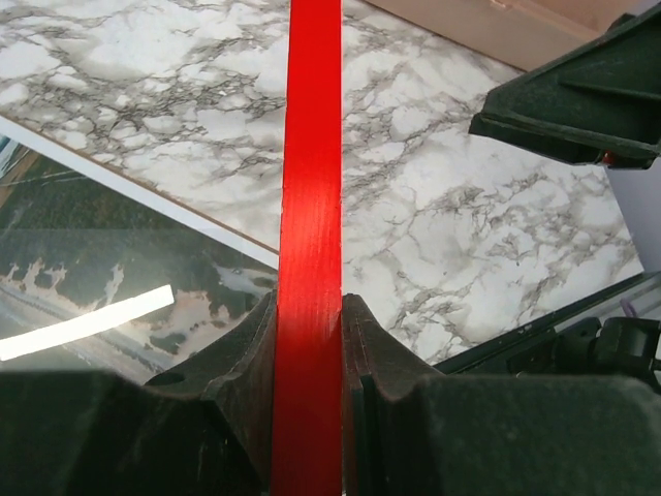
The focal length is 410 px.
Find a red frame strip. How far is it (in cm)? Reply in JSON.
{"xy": [306, 455], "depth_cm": 11.0}
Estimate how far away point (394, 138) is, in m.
0.57
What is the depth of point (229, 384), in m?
0.07
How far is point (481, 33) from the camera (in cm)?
61.8
